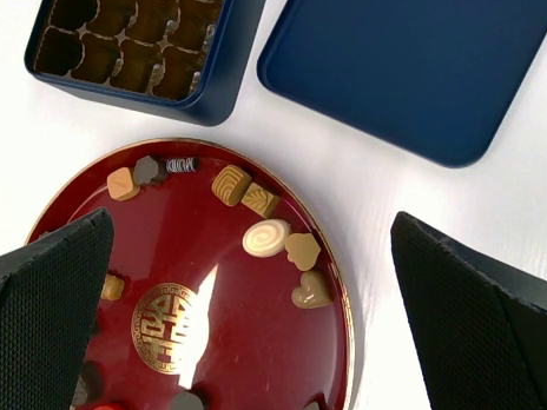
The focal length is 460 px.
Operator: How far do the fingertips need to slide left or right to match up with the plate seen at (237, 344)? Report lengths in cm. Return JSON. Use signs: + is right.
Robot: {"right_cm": -1.3}
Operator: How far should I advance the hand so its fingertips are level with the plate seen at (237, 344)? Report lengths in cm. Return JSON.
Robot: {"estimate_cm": 3.7}
